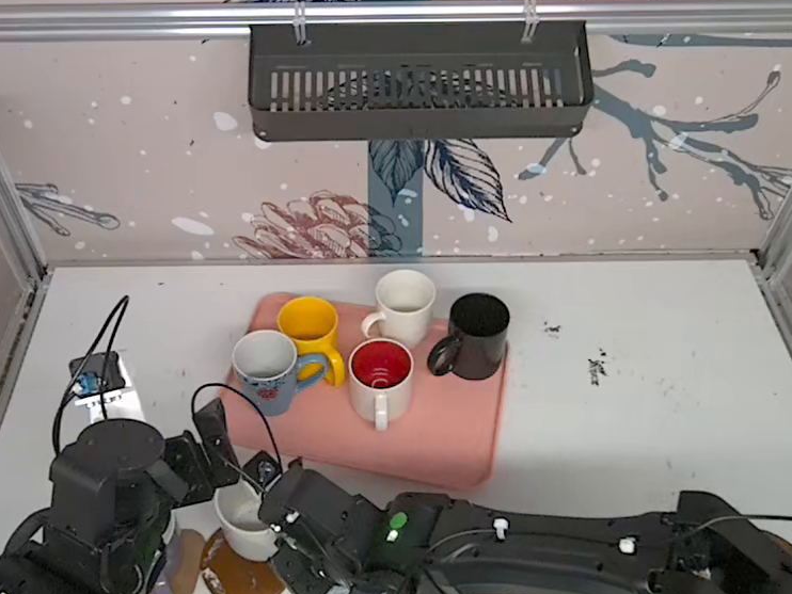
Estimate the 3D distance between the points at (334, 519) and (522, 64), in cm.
62.4
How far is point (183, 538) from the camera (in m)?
0.91
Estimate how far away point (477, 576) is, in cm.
56.3
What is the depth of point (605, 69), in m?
1.03
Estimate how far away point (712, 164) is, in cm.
115.3
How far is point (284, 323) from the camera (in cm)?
103.3
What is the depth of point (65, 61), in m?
1.02
